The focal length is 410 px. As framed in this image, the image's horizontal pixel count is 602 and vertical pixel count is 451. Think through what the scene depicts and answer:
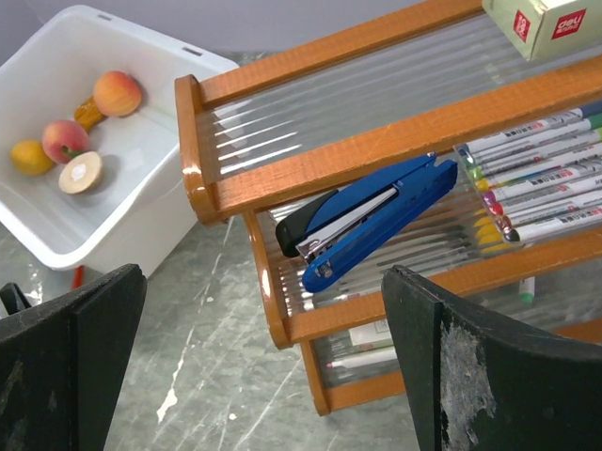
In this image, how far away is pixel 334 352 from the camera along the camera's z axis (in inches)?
16.99

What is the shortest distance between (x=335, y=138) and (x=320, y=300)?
0.465 ft

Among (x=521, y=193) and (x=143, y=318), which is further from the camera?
(x=143, y=318)

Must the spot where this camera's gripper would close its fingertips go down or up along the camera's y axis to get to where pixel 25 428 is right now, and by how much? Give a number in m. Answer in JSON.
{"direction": "down", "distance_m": 0.022}

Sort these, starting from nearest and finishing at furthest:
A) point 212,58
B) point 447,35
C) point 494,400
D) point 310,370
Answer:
point 494,400, point 447,35, point 310,370, point 212,58

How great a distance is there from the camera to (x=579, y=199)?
30.9 centimetres

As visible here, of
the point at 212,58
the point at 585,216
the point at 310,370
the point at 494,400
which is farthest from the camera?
the point at 212,58

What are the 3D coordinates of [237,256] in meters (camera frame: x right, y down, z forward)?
(-0.084, 0.040, 0.534)

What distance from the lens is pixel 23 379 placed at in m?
0.076

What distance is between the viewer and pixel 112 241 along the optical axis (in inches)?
17.14

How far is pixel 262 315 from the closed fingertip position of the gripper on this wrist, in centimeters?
35.5

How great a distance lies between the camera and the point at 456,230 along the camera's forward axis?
1.428 feet

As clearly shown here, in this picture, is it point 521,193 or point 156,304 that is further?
point 156,304

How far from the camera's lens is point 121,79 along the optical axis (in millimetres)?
665

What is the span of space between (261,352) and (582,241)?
0.328m

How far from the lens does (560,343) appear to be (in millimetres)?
78

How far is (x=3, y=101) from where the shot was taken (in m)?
0.620

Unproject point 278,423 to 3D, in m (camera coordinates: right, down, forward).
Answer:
(-0.024, 0.210, 0.431)

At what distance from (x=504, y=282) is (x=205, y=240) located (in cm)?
37.7

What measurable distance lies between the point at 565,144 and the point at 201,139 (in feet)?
0.939

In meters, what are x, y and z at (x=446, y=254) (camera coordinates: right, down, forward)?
(0.149, 0.030, 0.431)

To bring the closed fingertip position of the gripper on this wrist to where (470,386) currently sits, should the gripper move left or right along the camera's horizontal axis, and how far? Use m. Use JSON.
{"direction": "right", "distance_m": 0.049}

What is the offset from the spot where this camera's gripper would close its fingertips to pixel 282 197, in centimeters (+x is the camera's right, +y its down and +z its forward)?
(0.4, -3.3, 6.9)

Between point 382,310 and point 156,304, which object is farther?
point 156,304

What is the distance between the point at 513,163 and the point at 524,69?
121 millimetres

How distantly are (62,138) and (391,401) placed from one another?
23.96 inches

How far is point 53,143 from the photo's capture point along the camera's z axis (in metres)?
0.627
